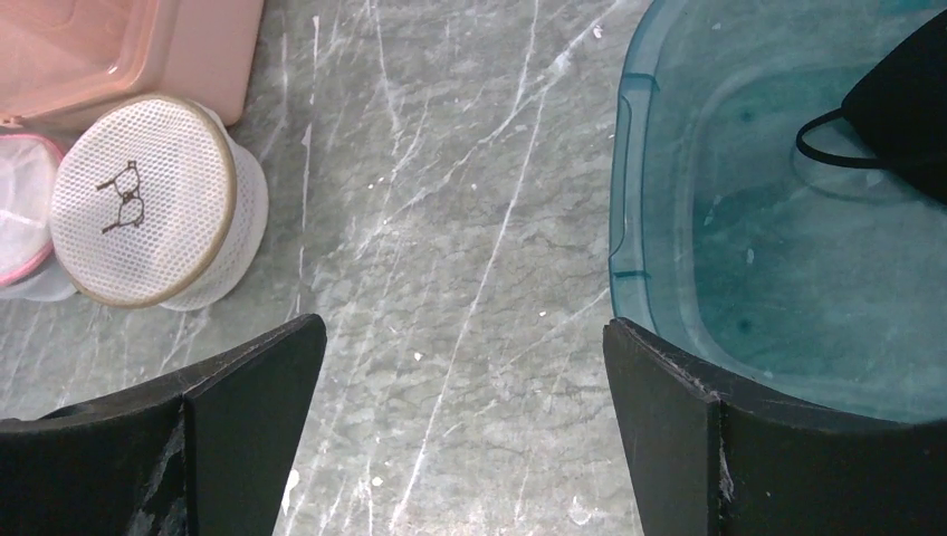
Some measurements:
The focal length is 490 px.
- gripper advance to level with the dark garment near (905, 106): 135 mm.
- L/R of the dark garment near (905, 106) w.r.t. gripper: Right.
